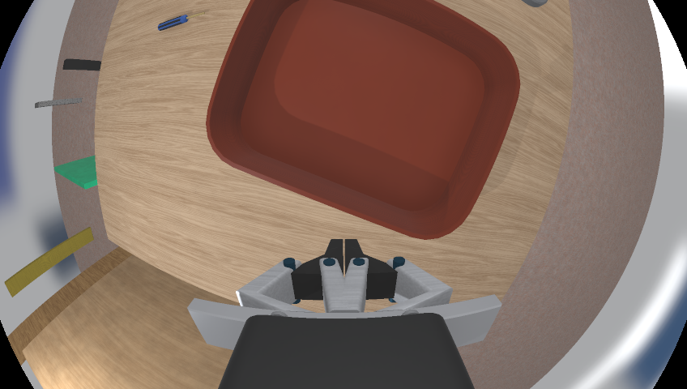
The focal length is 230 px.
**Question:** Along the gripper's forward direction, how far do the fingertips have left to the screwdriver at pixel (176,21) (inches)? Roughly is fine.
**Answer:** Roughly 8 inches ahead of the tips.

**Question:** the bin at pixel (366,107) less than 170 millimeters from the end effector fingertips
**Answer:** No

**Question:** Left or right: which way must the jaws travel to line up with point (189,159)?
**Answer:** Going by the photo, left.

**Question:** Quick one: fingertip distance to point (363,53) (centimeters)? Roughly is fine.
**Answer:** About 26 centimeters from point (363,53).

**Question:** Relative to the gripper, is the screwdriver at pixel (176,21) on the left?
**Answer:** Yes

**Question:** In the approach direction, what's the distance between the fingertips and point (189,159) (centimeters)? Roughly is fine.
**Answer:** Around 22 centimeters forward.

